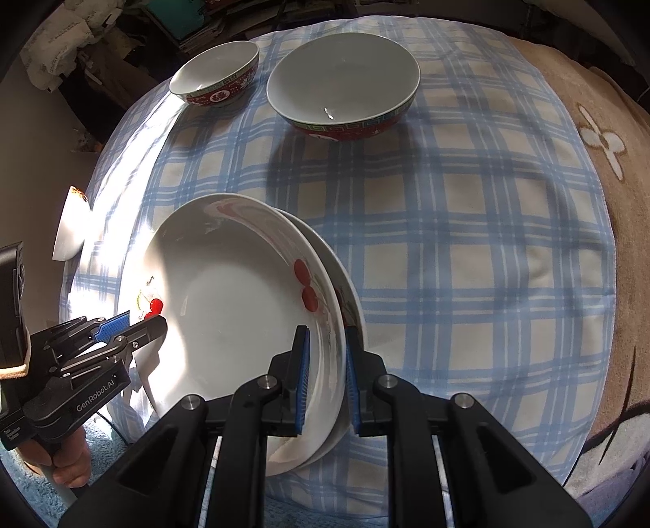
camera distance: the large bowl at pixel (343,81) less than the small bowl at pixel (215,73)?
Yes
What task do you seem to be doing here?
Handling or stacking dishes
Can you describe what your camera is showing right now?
A black gripper reaches over stacked white plates on a blue and white checked cloth, with bowls near the far edge and another hand-held gripper at the left.
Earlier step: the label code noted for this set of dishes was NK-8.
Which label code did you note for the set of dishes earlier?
NK-8
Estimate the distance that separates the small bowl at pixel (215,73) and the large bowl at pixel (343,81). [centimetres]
20
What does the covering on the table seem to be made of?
It looks like it is made of woven fabric.
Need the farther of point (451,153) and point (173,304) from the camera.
point (173,304)
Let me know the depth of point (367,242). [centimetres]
16
